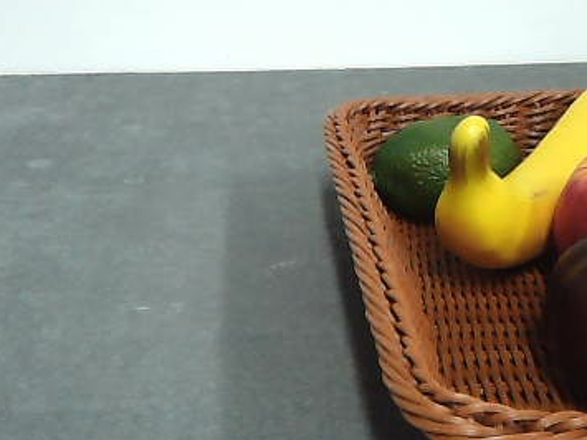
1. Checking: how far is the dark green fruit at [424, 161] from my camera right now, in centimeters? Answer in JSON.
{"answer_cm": 40.3}
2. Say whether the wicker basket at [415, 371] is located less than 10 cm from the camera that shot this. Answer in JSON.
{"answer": false}
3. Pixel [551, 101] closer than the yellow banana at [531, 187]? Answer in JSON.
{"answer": false}
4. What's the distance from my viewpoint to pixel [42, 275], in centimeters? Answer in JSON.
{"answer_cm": 39.9}
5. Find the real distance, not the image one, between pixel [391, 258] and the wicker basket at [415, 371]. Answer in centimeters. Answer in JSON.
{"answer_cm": 6.8}
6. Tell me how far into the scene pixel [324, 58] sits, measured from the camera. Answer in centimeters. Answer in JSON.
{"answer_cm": 71.9}
